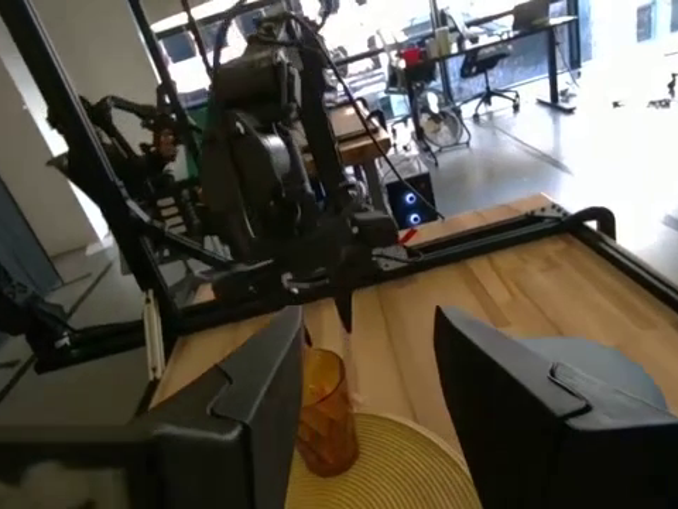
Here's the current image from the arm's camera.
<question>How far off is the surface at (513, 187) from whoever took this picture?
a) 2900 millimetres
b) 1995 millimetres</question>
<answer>a)</answer>
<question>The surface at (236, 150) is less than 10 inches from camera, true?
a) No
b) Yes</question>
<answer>a)</answer>
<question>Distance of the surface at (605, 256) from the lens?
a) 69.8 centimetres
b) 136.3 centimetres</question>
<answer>a)</answer>
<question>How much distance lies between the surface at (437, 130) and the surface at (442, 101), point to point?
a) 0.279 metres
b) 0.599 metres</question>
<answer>a)</answer>
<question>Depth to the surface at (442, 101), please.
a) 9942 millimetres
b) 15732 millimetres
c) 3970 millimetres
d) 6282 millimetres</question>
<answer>c)</answer>
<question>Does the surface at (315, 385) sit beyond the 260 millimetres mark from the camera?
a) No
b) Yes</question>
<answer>b)</answer>
